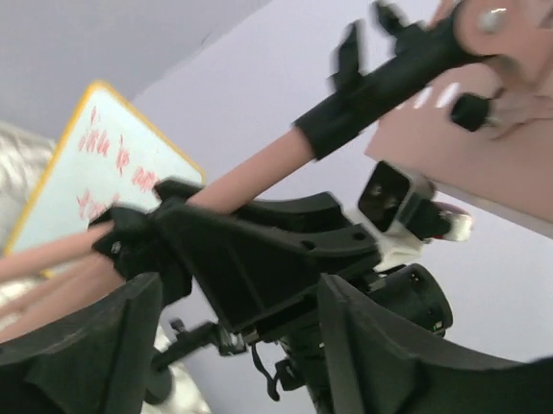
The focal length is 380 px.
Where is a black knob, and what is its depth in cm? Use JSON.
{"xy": [469, 112], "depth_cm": 18.9}
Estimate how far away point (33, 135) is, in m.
0.774
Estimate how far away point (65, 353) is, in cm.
7.9
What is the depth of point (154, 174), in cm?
67.0
